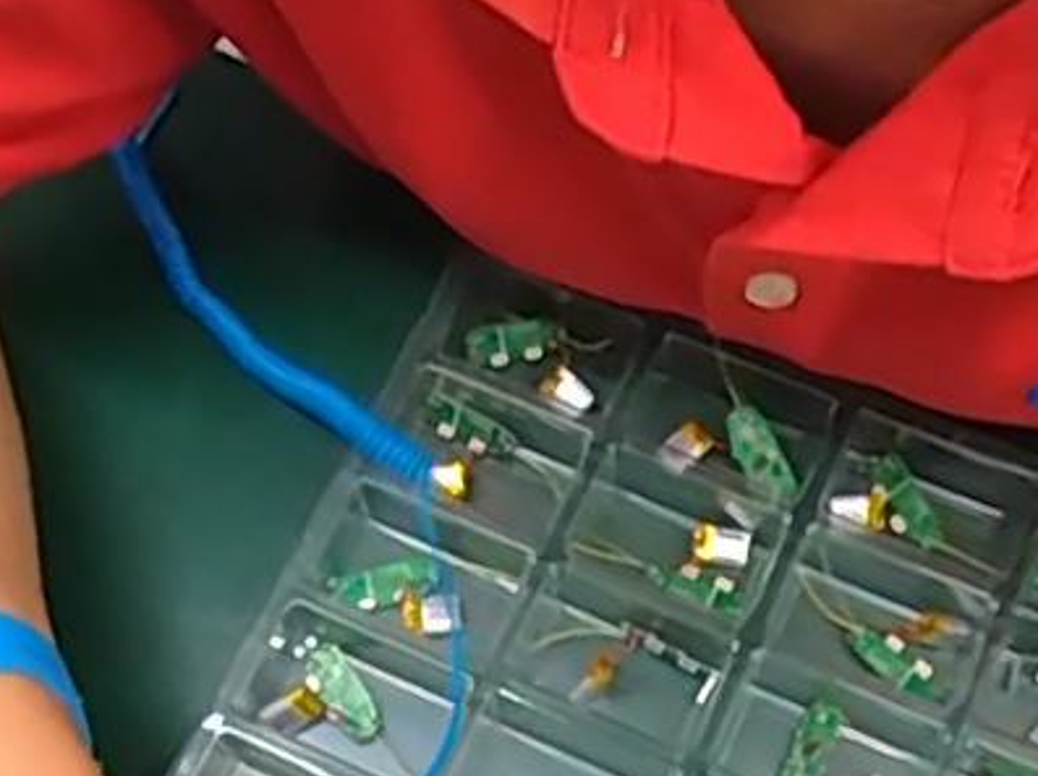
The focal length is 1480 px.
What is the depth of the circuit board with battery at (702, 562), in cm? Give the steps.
Endpoints: (650, 572), (740, 594)
Physical span ≈ 2.6 cm
Span in the image = sqrt((740 - 650)^2 + (594 - 572)^2) = 93 px
Distance from the camera = focal length * physical span / span in the image = 1480 * 2.6 / 93 = 41.4 cm
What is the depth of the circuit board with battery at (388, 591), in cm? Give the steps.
Endpoints: (340, 576), (462, 627)
Physical span ≈ 3.6 cm
Span in the image = sqrt((462 - 340)^2 + (627 - 576)^2) = 132 px
Distance from the camera = focal length * physical span / span in the image = 1480 * 3.6 / 132 = 40.4 cm
